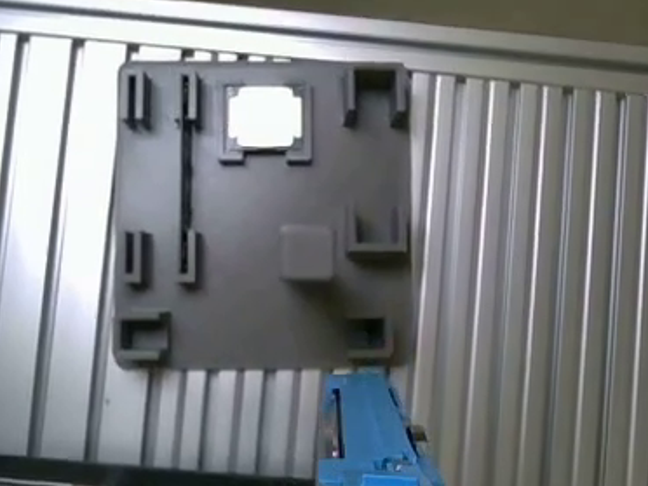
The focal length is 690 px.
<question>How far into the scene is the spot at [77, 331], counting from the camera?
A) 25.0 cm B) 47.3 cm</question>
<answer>B</answer>
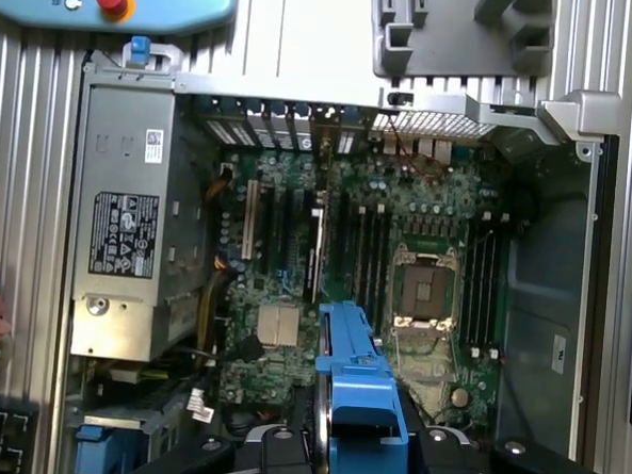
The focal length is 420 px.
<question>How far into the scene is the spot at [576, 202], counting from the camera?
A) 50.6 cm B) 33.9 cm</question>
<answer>B</answer>
